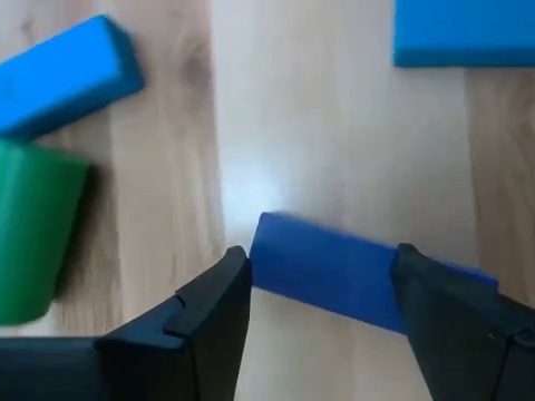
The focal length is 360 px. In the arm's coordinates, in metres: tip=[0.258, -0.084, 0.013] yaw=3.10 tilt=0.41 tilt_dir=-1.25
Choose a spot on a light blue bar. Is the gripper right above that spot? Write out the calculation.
Light blue bar: at (40, 85)
Where the gripper would land: (322, 265)
Offset right in the picture: about -0.096 m
Offset up in the picture: about 0.060 m
Picture right, in the arm's axes = (cos(yaw), sin(yaw)) = (cos(3.10), sin(3.10)) = (-0.999, 0.042)
Picture up, in the arm's axes = (-sin(yaw), cos(yaw)) = (-0.042, -0.999)
Move = offset right * picture right + offset up * picture up = -0.096 * (-0.999, 0.042) + 0.060 * (-0.042, -0.999) = (0.093, -0.064) m
Target = tip + move = (0.258, -0.084) + (0.093, -0.064) = (0.351, -0.148) m
Length of the move = sqrt(0.093^2 + (-0.064)^2) = 0.113 m
Lined up (within 0.02 m)? 0.113 >= 0.02, so no
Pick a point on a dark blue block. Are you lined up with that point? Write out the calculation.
Dark blue block: at (346, 277)
Where the gripper would land: (322, 265)
Offset right in the picture: about 0.007 m
Offset up in the picture: about -0.003 m
Picture right, in the arm's axes = (cos(yaw), sin(yaw)) = (cos(3.10), sin(3.10)) = (-0.999, 0.042)
Picture up, in the arm's axes = (-sin(yaw), cos(yaw)) = (-0.042, -0.999)
Move = offset right * picture right + offset up * picture up = 0.007 * (-0.999, 0.042) + (-0.003) * (-0.042, -0.999) = (-0.007, 0.003) m
Target = tip + move = (0.258, -0.084) + (-0.007, 0.003) = (0.251, -0.081) m
Length of the move = sqrt((-0.007)^2 + 0.003^2) = 0.008 m
Lined up (within 0.02 m)? 0.008 < 0.02, so yes
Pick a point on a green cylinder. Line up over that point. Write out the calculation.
Green cylinder: at (12, 245)
Where the gripper would land: (322, 265)
Offset right in the picture: about -0.101 m
Offset up in the picture: about 0.006 m
Picture right, in the arm's axes = (cos(yaw), sin(yaw)) = (cos(3.10), sin(3.10)) = (-0.999, 0.042)
Picture up, in the arm's axes = (-sin(yaw), cos(yaw)) = (-0.042, -0.999)
Move = offset right * picture right + offset up * picture up = -0.101 * (-0.999, 0.042) + 0.006 * (-0.042, -0.999) = (0.101, -0.010) m
Target = tip + move = (0.258, -0.084) + (0.101, -0.010) = (0.359, -0.094) m
Length of the move = sqrt(0.101^2 + (-0.010)^2) = 0.101 m
Lined up to begin with (within 0.02 m)? 0.101 >= 0.02, so no
